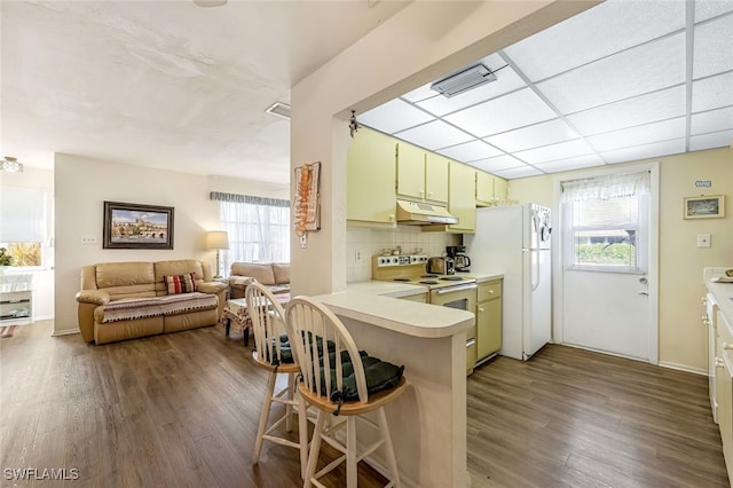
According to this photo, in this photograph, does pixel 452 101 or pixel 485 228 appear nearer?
pixel 452 101

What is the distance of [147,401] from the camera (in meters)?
2.35

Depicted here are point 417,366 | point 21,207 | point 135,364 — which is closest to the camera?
point 417,366

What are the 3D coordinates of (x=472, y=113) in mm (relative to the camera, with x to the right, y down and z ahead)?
(804, -987, 2305)

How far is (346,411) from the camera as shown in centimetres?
117

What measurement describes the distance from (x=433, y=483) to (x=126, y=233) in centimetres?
533

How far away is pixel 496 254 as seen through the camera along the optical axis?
3.58 meters

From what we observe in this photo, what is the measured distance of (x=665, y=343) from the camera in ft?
10.6

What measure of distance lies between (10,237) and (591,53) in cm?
733

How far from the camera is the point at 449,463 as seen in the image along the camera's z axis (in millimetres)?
1319

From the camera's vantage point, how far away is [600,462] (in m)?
1.74

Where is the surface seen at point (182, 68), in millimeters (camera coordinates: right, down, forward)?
(-1246, -1191, 2057)

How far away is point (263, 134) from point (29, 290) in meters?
4.50

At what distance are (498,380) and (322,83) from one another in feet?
9.42

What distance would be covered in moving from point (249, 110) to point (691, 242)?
4.56 m

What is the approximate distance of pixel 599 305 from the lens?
12.0 ft

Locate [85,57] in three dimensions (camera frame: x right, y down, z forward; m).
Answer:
(-1.81, -1.20, 1.95)

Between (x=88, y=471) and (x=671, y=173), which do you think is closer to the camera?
(x=88, y=471)

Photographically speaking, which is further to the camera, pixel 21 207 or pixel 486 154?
pixel 21 207

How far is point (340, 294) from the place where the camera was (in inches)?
75.2

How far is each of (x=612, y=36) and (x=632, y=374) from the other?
3108 mm

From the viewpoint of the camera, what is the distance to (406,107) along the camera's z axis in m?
2.21

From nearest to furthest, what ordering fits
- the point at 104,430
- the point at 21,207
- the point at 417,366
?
1. the point at 417,366
2. the point at 104,430
3. the point at 21,207
